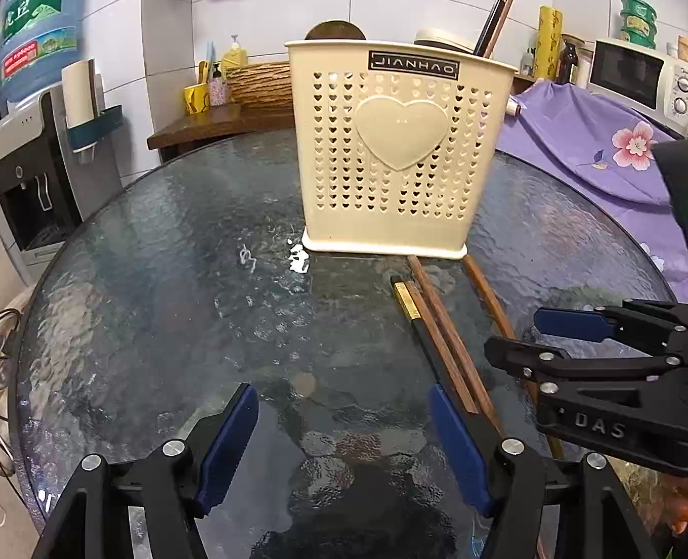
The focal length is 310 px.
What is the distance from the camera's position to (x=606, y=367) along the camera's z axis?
8.5cm

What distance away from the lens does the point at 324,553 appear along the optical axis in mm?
90

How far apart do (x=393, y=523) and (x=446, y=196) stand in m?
0.20

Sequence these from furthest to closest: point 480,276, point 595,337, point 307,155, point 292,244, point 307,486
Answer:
1. point 292,244
2. point 480,276
3. point 307,155
4. point 595,337
5. point 307,486

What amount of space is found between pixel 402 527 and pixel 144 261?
0.27 meters

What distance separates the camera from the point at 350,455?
0.412ft

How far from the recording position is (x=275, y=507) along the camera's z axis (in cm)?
10.5

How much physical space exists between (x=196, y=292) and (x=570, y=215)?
1.466 feet

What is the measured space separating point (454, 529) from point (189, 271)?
0.793ft

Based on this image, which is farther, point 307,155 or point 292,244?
point 292,244

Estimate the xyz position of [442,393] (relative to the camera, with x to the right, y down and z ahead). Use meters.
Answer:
(0.036, 0.041, 0.104)

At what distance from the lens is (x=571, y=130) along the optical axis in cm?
66.5

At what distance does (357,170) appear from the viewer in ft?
0.64

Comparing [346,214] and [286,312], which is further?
[346,214]

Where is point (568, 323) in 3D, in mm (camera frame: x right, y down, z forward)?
(139, 24, 153)

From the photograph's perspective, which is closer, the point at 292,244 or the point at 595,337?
the point at 595,337

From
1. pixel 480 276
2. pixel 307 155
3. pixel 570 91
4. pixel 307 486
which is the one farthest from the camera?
pixel 570 91

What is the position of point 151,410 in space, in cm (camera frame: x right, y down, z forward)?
(-10.6, 6.9, 13.5)

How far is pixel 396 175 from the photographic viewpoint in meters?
0.20

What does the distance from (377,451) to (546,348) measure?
0.310 ft

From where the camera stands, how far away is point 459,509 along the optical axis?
10.2 centimetres

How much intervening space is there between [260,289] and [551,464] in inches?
7.60

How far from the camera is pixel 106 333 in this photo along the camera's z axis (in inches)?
6.80
